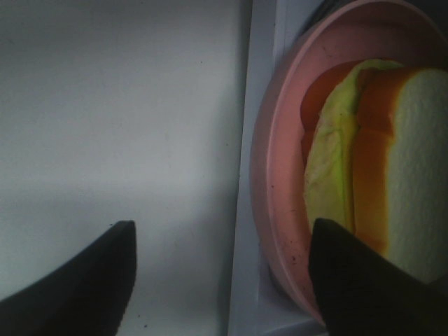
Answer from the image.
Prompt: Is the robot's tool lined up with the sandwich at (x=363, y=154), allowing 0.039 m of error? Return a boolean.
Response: False

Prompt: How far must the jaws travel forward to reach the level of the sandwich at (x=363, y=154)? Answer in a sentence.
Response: I'd say 0.095 m.

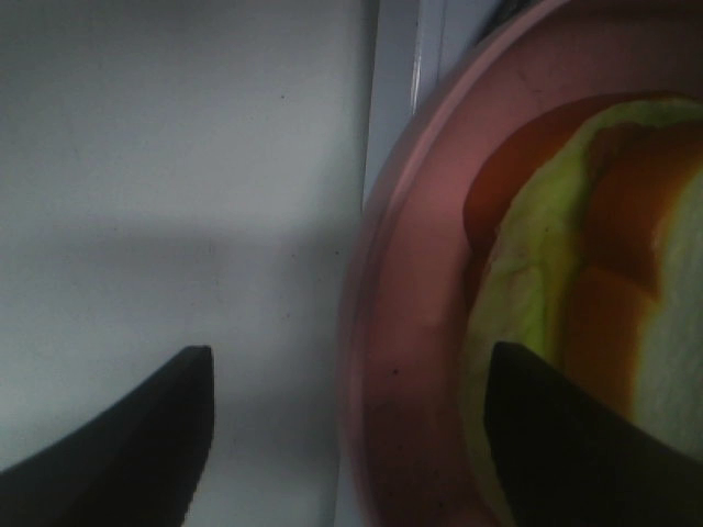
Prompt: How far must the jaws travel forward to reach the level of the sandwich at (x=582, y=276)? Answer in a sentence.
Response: I'd say 0.046 m.

